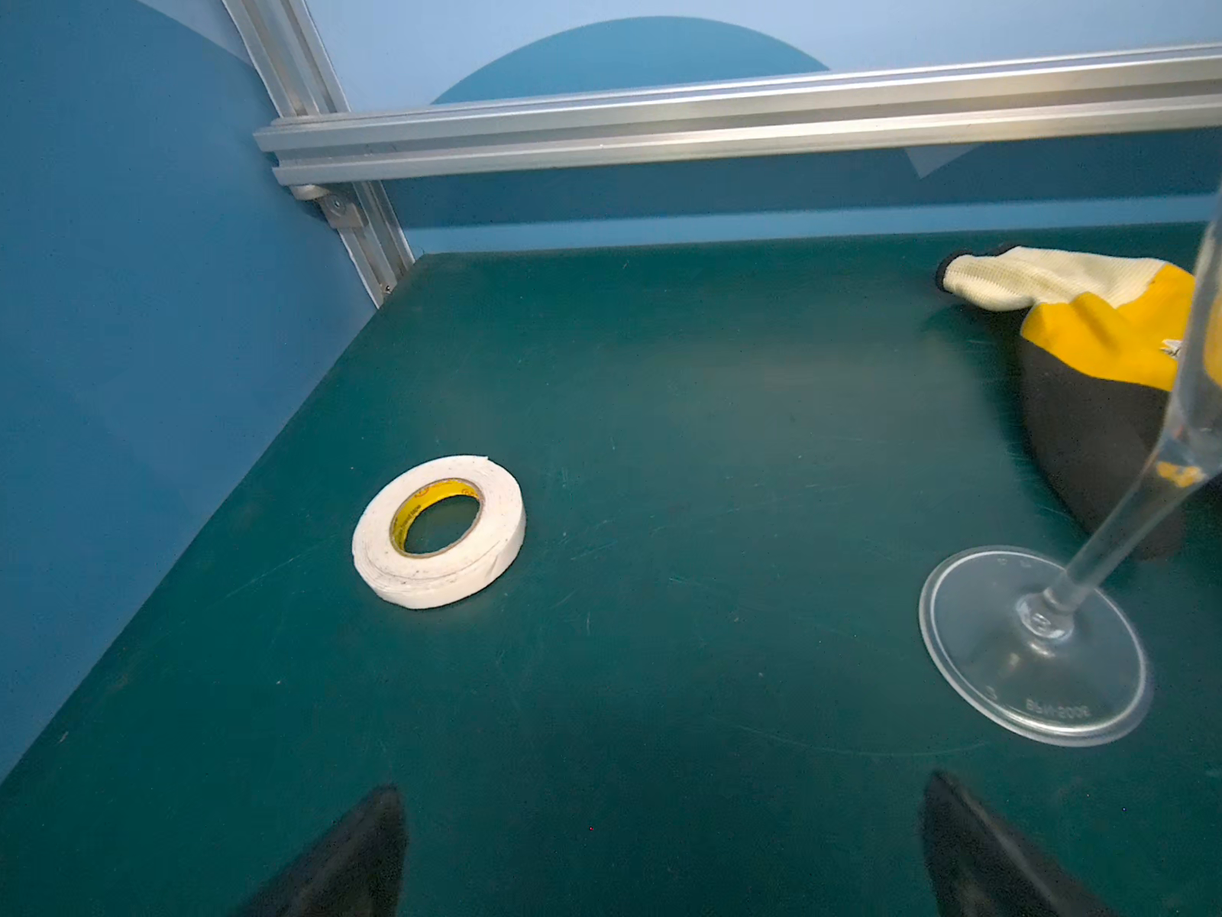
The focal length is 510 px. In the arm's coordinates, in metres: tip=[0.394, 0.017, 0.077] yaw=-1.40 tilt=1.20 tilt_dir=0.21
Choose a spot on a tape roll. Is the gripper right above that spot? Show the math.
Tape roll: pixel (419, 581)
Where the gripper would land: (670, 882)
Offset right in the picture ≈ -0.098 m
Offset up in the picture ≈ 0.095 m
Picture right, in the arm's axes = (cos(yaw), sin(yaw)) = (cos(-1.40), sin(-1.40)) = (0.170, -0.985)
Picture up, in the arm's axes = (-sin(yaw), cos(yaw)) = (0.985, 0.170)
Move = offset right · picture right + offset up · picture up = -0.098 · (0.170, -0.985) + 0.095 · (0.985, 0.170) = (0.077, 0.113) m
New position = tip + move = (0.394, 0.017) + (0.077, 0.113) = (0.471, 0.130) m
Length of the move = √(0.077² + 0.113²) = 0.137 m
Lined up (within 0.02 m)? 0.137 ≥ 0.02, so no
